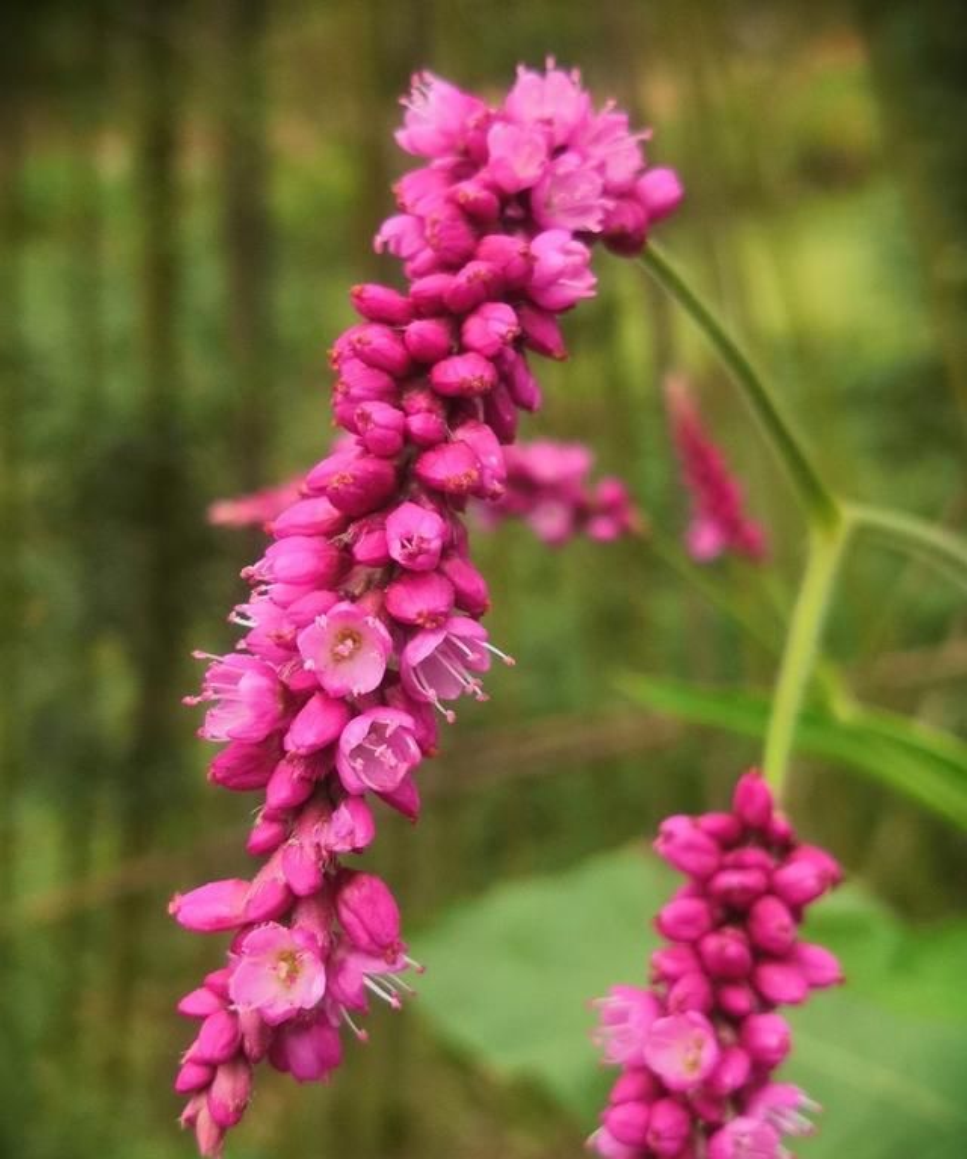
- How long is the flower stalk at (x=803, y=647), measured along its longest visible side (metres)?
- 0.016 m or so.
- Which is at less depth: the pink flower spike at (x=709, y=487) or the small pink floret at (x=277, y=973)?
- the small pink floret
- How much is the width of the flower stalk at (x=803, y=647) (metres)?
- Around 0.002 m across.
